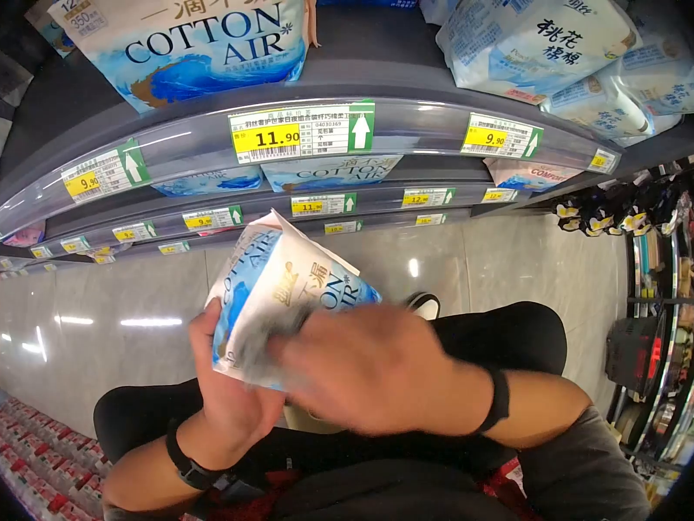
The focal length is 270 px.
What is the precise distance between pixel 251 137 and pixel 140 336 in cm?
85.9

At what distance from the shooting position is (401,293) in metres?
0.775

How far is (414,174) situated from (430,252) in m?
0.457

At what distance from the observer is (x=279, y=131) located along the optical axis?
15.2 cm

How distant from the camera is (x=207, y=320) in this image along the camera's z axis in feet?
0.598

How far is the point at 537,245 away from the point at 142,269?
4.686 feet

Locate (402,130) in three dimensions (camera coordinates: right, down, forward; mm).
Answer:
(41, -93, 173)

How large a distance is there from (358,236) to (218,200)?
1.619 feet

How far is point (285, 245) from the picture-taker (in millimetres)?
172

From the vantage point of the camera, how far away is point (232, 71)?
10.6cm

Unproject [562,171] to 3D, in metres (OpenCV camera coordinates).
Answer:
(0.348, -0.138, 0.307)

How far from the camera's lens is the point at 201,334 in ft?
0.578

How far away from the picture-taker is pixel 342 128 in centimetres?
15.9

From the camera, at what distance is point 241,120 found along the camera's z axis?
0.140 m

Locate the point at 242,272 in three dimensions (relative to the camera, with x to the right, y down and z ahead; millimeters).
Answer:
(-73, 9, 177)

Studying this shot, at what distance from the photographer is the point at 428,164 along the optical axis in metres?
0.376
